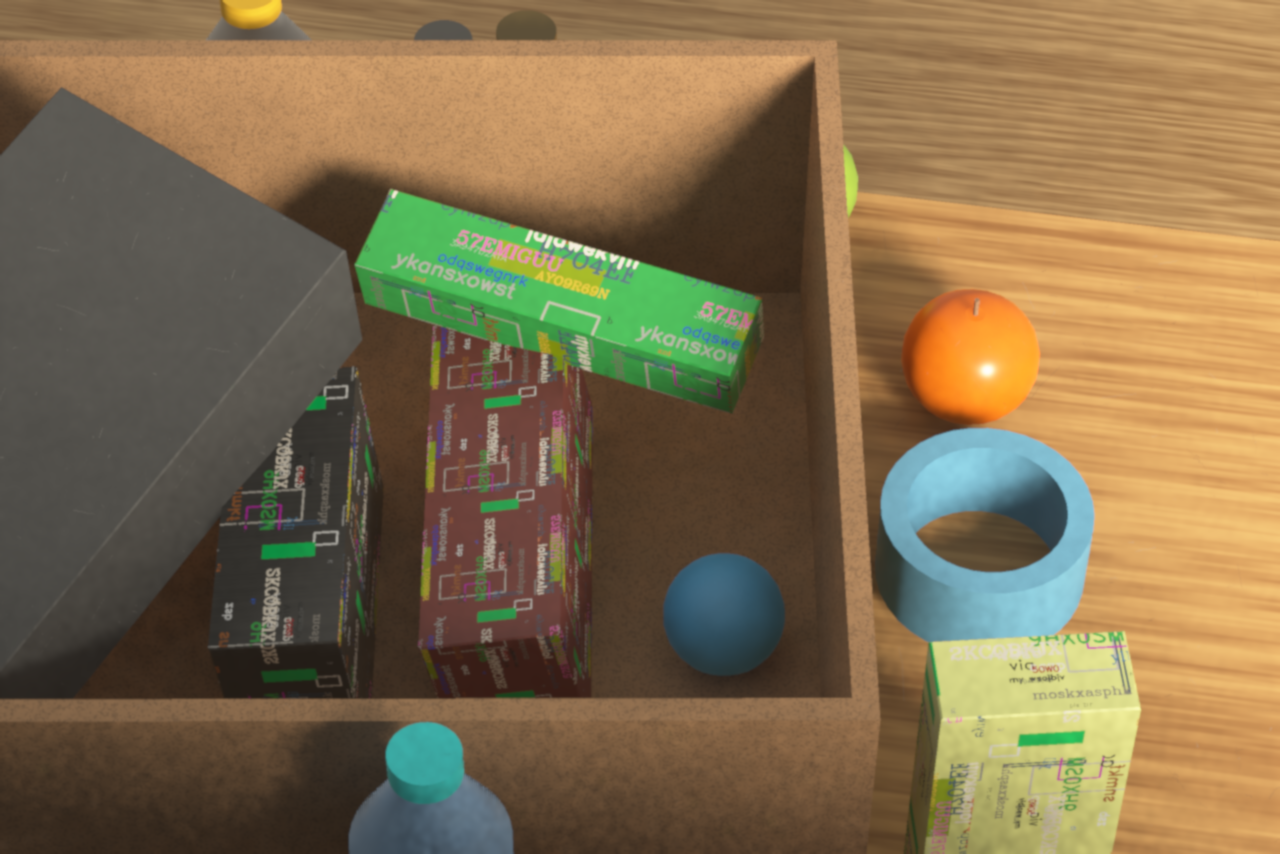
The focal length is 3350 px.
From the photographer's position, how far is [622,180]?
1671 millimetres

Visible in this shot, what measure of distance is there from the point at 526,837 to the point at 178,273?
0.299 m

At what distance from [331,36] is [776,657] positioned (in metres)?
1.699

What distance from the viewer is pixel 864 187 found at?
3.048m

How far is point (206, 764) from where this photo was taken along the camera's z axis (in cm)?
137.6

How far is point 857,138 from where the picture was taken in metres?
3.089

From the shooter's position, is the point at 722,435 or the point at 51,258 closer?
the point at 51,258

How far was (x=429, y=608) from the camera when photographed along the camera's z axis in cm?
150.6

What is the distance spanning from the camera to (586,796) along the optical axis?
1.396m

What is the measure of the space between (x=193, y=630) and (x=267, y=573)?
0.108 meters

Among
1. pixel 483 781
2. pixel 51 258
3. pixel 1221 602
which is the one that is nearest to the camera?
pixel 483 781

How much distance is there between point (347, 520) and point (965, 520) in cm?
31.7

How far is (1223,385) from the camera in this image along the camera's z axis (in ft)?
5.574

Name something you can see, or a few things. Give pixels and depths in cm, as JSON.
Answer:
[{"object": "ball", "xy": [724, 614], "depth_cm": 153.5}]

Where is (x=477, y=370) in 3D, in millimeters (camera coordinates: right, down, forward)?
(-77, -27, 1594)

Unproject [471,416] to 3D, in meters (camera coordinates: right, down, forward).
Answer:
(-0.079, -0.005, 1.576)

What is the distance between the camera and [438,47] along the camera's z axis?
161.0 cm

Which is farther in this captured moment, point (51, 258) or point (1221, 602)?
point (1221, 602)
